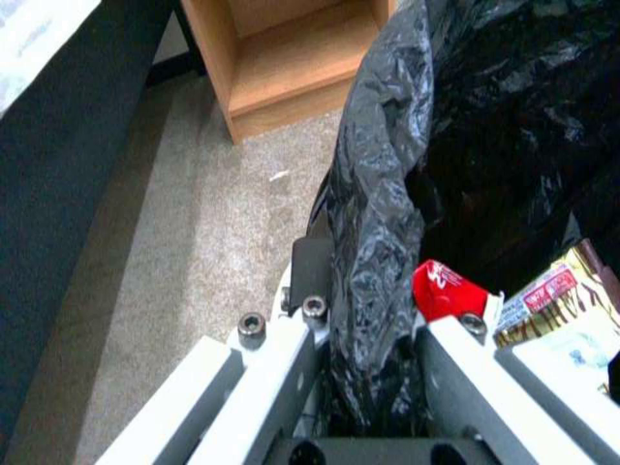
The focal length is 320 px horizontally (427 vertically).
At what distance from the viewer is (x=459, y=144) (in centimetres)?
19.6

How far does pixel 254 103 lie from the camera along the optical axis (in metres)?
0.735

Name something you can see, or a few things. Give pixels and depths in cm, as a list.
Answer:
- liner (375, 212): 8.7 cm

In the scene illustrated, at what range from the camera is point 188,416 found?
0.220 feet

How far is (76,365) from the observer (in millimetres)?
559

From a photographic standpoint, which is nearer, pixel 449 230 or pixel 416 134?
pixel 416 134

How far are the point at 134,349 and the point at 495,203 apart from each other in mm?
570

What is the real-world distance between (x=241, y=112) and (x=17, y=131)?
45.9cm

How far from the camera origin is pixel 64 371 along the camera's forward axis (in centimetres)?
55.8

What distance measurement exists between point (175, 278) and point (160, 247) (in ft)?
0.288

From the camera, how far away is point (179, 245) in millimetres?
655

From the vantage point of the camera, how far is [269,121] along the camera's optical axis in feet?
2.518

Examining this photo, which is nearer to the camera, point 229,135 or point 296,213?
point 296,213

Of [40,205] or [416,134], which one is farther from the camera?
[40,205]

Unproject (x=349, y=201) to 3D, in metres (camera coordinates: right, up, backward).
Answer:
(0.012, 0.007, -0.098)

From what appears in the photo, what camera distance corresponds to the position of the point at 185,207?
711 millimetres

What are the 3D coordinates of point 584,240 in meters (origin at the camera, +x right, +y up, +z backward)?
(0.185, -0.004, -0.210)

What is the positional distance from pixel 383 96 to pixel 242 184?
623 mm
